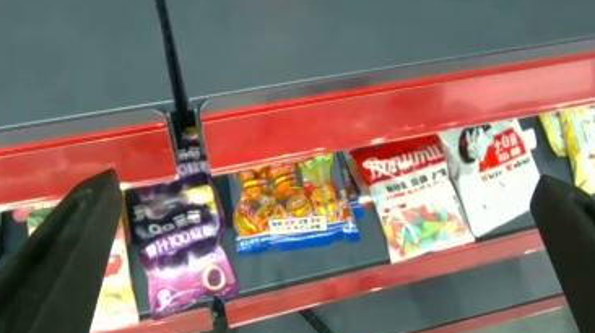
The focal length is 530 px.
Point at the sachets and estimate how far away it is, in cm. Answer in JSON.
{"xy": [423, 215], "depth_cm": 72.7}
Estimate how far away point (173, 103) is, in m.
0.309
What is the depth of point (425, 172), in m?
0.729
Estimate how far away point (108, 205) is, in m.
0.115
